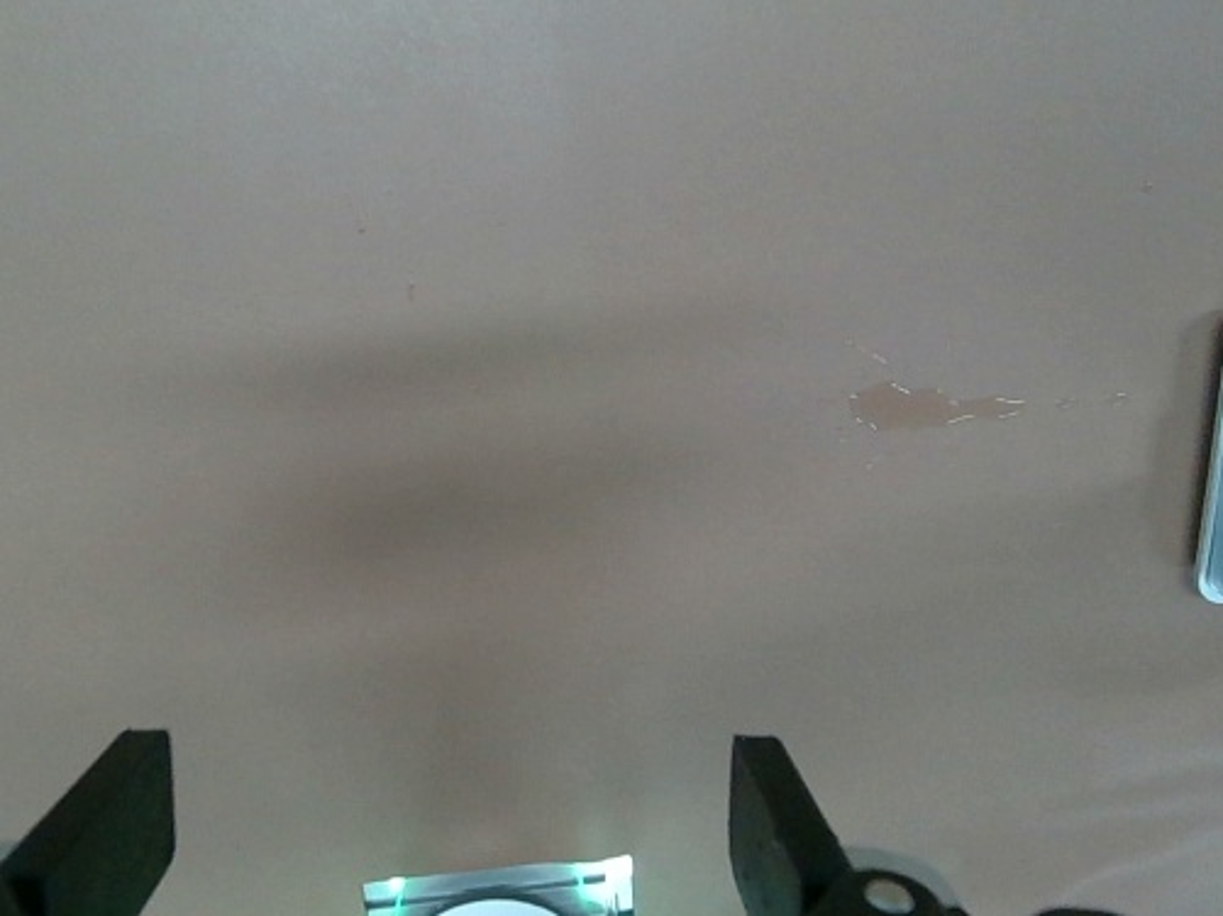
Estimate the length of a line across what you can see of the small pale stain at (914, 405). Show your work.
Real span ≈ 11.3 cm
Opposite edges: (850, 405), (1024, 405)
Span in the image = 1024 − 850 = 174 px
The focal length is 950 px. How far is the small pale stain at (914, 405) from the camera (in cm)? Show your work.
Distance from the camera = focal length × real span / span in the image = 950 × 11.3 / 174 = 61.7 cm
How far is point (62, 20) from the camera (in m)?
0.506
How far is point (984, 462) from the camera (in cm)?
60.9
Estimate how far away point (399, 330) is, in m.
0.565
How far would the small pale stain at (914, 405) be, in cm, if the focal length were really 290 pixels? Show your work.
Distance from the camera = focal length × real span / span in the image = 290 × 11.3 / 174 = 18.8 cm
